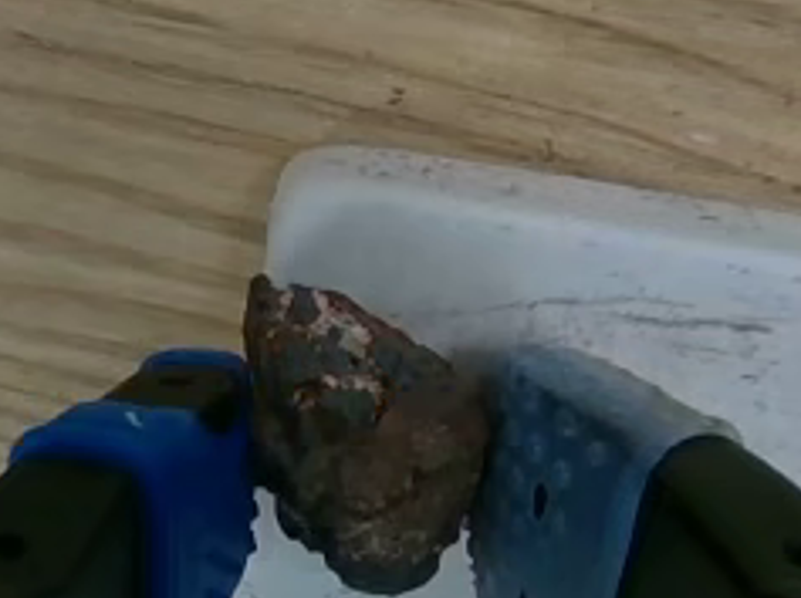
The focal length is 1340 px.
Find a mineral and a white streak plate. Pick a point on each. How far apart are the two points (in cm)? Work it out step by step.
Mineral: at (359, 434), depth ≈ 12.7 cm
White streak plate: at (748, 342), depth ≈ 11.0 cm
Offset in the image plane ≈ 3.2 cm
Depth offset = 12.7 − 11.0 = 1.7 cm
Straight-line distance = √(offset in the image plane² + depth offset²) = √(3.2² + 1.7²) = 3.6 cm
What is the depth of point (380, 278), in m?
0.117
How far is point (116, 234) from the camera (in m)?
0.129
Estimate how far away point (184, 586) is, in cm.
11.9
